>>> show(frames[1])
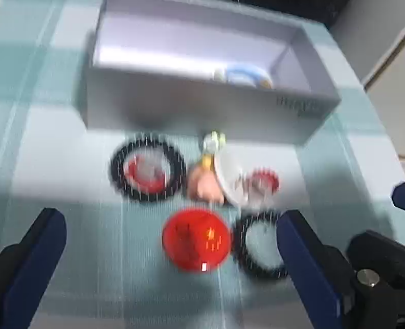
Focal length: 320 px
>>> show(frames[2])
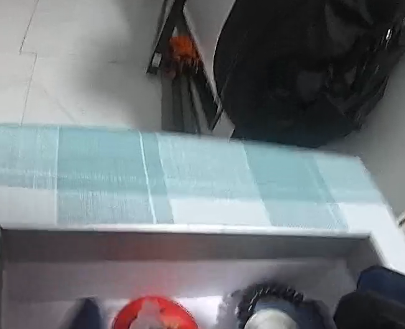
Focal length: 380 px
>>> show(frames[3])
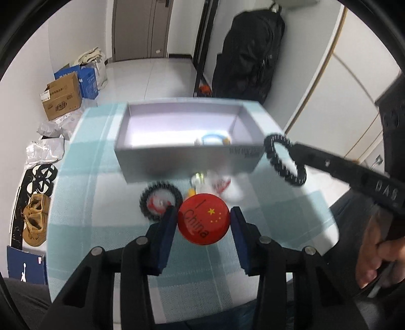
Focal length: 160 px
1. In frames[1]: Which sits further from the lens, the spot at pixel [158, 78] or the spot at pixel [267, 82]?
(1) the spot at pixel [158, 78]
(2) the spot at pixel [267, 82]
2
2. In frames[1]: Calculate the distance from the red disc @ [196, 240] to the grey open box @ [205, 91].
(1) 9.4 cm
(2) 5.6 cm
1
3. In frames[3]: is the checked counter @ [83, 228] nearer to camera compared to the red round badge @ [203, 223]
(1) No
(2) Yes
1
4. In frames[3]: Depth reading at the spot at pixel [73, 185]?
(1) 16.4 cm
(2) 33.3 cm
1
